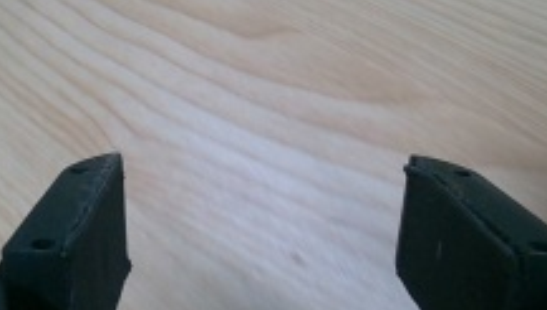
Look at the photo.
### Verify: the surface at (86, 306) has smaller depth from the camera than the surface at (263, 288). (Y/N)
Y

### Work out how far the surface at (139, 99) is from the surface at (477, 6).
12.2 centimetres

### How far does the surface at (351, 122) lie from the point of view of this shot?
17.1 centimetres

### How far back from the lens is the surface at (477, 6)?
20.2 centimetres

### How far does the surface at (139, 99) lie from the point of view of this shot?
17.7 centimetres

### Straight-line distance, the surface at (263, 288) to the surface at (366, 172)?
4.6 centimetres

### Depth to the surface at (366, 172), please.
16.1 centimetres

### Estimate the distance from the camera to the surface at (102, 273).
8.4 centimetres

